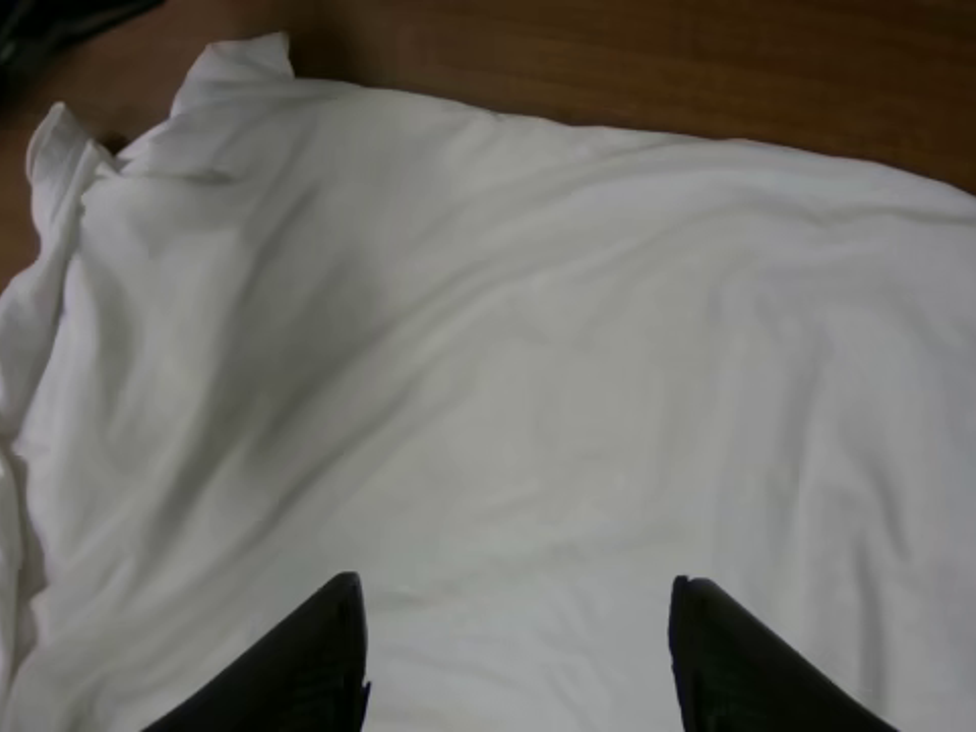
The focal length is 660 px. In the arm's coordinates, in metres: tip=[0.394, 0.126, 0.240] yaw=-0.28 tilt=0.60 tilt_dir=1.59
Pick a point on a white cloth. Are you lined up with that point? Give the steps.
White cloth: pixel (523, 364)
Going straight down, the gripper lands at: (630, 499)
Offset right in the picture ≈ -0.057 m
Offset up in the picture ≈ 0.071 m
Picture right, in the arm's axes = (cos(yaw), sin(yaw)) = (cos(-0.28), sin(-0.28)) = (0.961, -0.276)
Picture up, in the arm's axes = (-sin(yaw), cos(yaw)) = (0.276, 0.961)
Move = offset right × picture right + offset up × picture up = -0.057 × (0.961, -0.276) + 0.071 × (0.276, 0.961) = (-0.035, 0.084) m
Target = tip + move = (0.394, 0.126) + (-0.035, 0.084) = (0.359, 0.210) m
Length of the move = √((-0.035)² + 0.084²) = 0.091 m
Lined up (within 0.02 m)? 0.091 ≥ 0.02, so no
